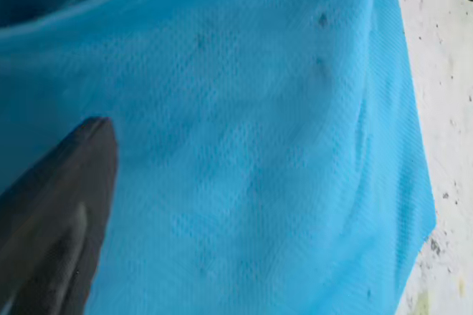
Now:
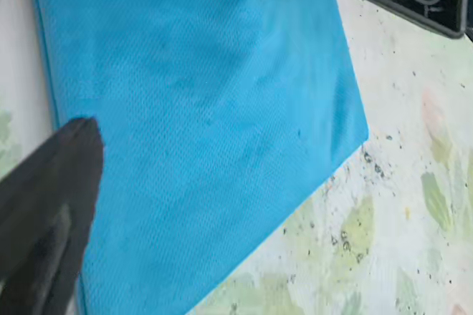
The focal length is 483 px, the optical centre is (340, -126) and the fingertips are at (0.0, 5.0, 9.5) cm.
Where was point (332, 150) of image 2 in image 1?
[396, 274]
